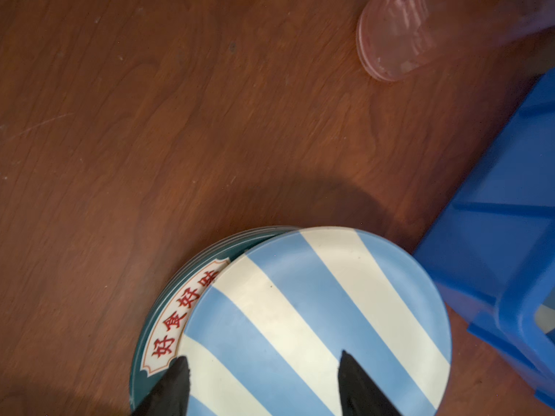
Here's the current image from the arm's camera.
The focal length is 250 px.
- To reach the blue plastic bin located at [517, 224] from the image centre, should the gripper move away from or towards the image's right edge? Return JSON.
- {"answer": "towards"}
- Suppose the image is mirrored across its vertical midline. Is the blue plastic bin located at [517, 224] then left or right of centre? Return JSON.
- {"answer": "left"}
